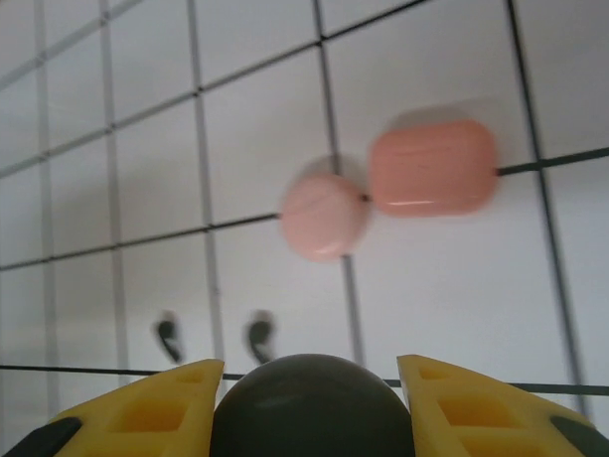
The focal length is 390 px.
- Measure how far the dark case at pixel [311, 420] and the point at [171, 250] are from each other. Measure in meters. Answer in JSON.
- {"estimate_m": 0.236}
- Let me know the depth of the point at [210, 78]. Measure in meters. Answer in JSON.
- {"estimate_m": 0.279}
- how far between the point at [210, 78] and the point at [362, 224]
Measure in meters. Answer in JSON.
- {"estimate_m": 0.160}
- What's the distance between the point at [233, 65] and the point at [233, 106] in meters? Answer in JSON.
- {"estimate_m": 0.029}
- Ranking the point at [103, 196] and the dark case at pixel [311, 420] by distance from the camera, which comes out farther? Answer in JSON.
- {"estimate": "point at [103, 196]"}
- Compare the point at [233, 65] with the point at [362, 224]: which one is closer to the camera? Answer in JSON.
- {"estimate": "point at [362, 224]"}
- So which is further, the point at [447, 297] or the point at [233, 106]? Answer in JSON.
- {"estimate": "point at [233, 106]"}
